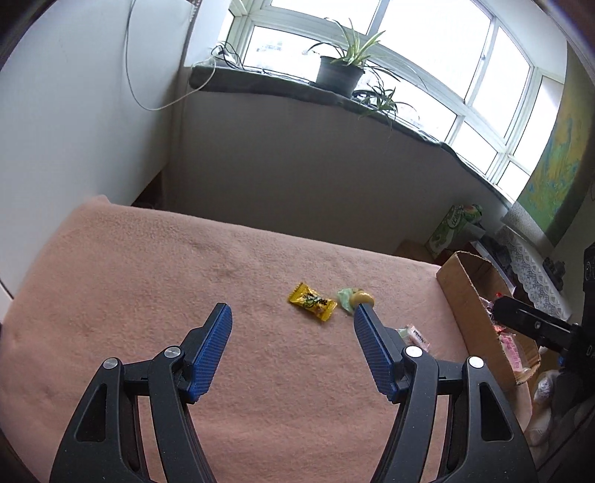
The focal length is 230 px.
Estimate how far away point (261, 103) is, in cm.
53.8
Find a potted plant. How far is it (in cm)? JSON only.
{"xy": [339, 74], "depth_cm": 53.1}
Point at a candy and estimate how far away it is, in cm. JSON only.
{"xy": [308, 299], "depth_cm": 24.1}
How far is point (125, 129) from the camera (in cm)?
32.7
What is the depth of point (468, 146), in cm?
133.9
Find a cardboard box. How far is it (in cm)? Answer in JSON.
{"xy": [468, 277], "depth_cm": 27.8}
